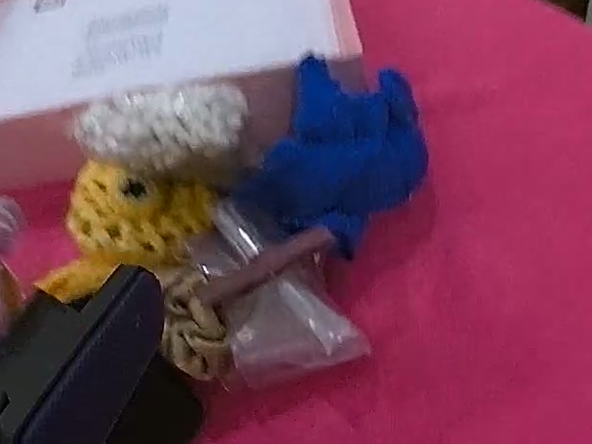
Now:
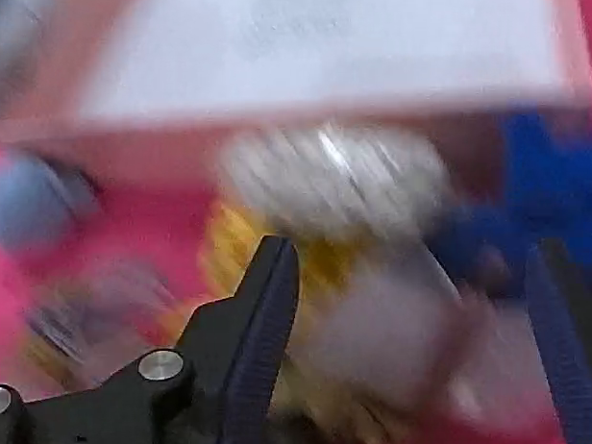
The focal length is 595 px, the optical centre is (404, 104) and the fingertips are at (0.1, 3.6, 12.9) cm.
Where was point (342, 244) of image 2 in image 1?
[173, 168]
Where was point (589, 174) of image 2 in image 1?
[363, 107]
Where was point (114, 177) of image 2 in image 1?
out of view
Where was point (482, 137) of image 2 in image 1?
[278, 87]
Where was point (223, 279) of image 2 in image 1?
[80, 225]
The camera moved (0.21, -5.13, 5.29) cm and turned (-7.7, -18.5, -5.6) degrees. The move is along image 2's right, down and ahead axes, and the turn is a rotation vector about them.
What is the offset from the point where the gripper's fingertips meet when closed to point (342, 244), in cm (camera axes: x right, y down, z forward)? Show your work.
In image 1: (173, 168)
Lens distortion: noticeable, but triangulation still works here
Corrected for the turn = (173, 168) rotated by (7.7, 18.5, 5.6) degrees = (375, 73)
Shift in y = 73 − 244 = -171 px
Pixels from centre = 73 − 104 = -31 px
Depth = (focal length × move down − pixels from centre × move ahead) / shift = (595 × (-5.13) − (-31) × 5.29) / (-171) = (-3052.35 − (-163.99)) / (-171) = -2888.36 / (-171) = 16.9 cm
Right of the camera = (x − centre x) × depth / focal length = (342 − 404) × 16.9 / 595 = -1.8 cm
Down from the camera = (y − centre y) × depth / focal length = (244 − 104) × 16.9 / 595 = 4.0 cm
From the fingertips = (right, down, depth) − fingertips = (-1.8, 4.0, 16.9) − (0.1, 3.6, 12.9) = (-1.9, 0.4, 4.0) cm
Between the fingers? no
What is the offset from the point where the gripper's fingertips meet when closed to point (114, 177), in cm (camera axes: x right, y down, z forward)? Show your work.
In image 1: out of view, so can't triangulate
Depth ≈ 24.8 cm
Right of the camera ≈ -13.3 cm
Down from the camera ≈ 3.4 cm
From the fingertips = (right, down, depth) − fingertips = (-13.3, 3.4, 24.8) − (0.1, 3.6, 12.9) = (-13.4, -0.2, 11.9) cm
Between the fingers? no
